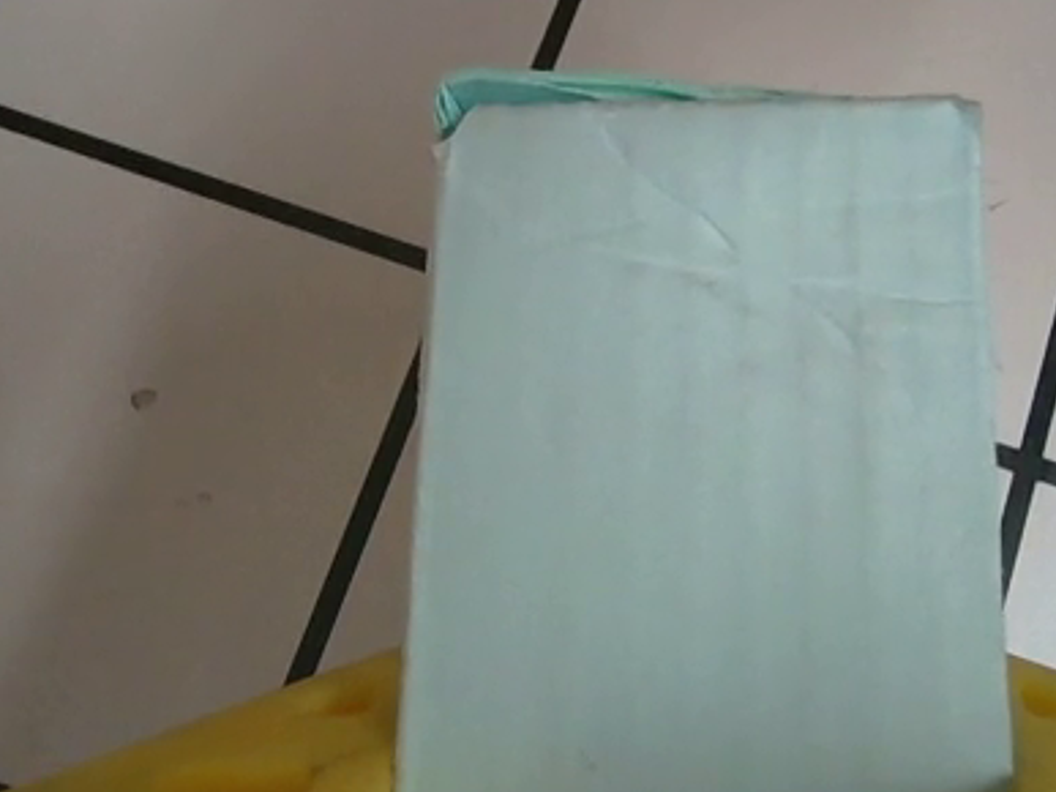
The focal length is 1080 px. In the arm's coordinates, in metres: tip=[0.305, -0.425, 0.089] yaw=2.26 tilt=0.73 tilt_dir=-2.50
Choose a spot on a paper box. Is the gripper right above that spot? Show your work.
Paper box: pixel (702, 473)
Going straight down, the gripper lands at: (684, 708)
Gap right in the picture ≈ 0.000 m
Gap up in the picture ≈ 0.017 m
Picture right, in the arm's axes = (cos(yaw), sin(yaw)) = (cos(2.26), sin(2.26)) = (-0.636, 0.772)
Picture up, in the arm's axes = (-sin(yaw), cos(yaw)) = (-0.772, -0.636)
Move = gap right × picture right + gap up × picture up = 0.000 × (-0.636, 0.772) + 0.017 × (-0.772, -0.636) = (-0.013, -0.011) m
New position = tip + move = (0.305, -0.425) + (-0.013, -0.011) = (0.292, -0.436) m
Distance to move = √((-0.013)² + (-0.011)²) = 0.017 m
Lined up (within 0.02 m)? 0.017 < 0.02, so yes
